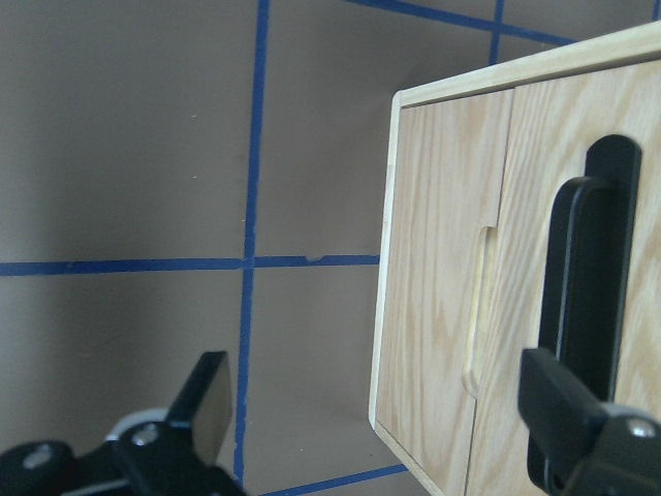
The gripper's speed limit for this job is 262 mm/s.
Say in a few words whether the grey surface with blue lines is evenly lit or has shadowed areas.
It has soft shadowed areas

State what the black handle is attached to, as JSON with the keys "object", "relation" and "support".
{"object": "black handle", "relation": "on", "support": "light wooden panel"}

What's the distance to the black handle at (577, 270) from the camera position? Tell me briefly.
About 0.236 m.

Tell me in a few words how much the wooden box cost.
Can't tell from the photo

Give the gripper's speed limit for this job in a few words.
262 mm/s

